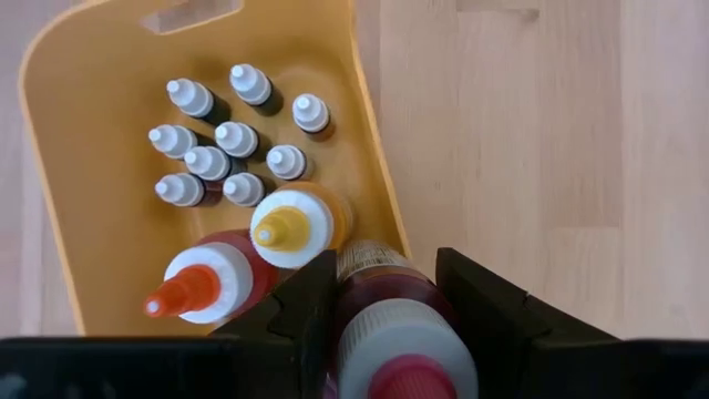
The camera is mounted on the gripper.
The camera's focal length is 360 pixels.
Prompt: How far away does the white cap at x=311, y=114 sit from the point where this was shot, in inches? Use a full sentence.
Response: The depth of the white cap at x=311, y=114 is 7.3in.

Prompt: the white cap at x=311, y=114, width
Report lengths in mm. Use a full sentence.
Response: The width of the white cap at x=311, y=114 is 19mm.

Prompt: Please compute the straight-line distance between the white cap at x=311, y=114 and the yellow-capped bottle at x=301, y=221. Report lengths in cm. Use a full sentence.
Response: Measured point to point, the white cap at x=311, y=114 and the yellow-capped bottle at x=301, y=221 are 7.8cm apart.

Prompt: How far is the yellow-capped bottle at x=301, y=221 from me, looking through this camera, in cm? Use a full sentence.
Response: The camera is separated from the yellow-capped bottle at x=301, y=221 by 12.6cm.

